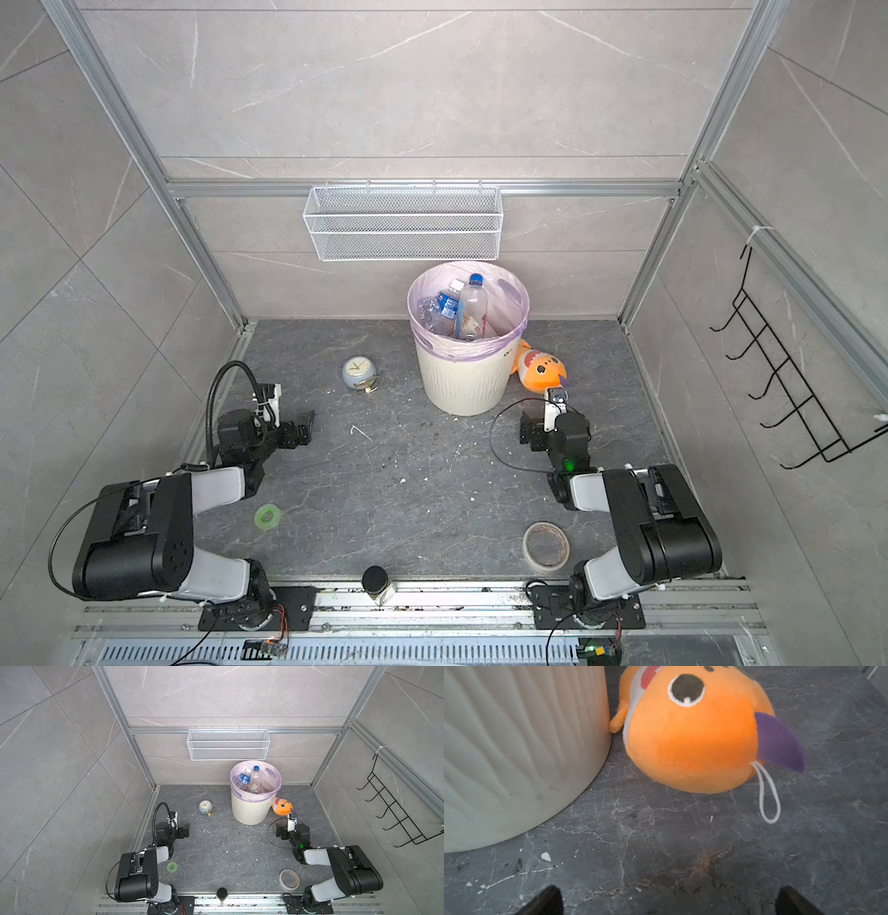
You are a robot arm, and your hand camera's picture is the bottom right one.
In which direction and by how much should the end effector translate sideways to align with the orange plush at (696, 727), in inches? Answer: right by 0.7 in
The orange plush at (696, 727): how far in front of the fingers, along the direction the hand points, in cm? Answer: about 6.7 cm
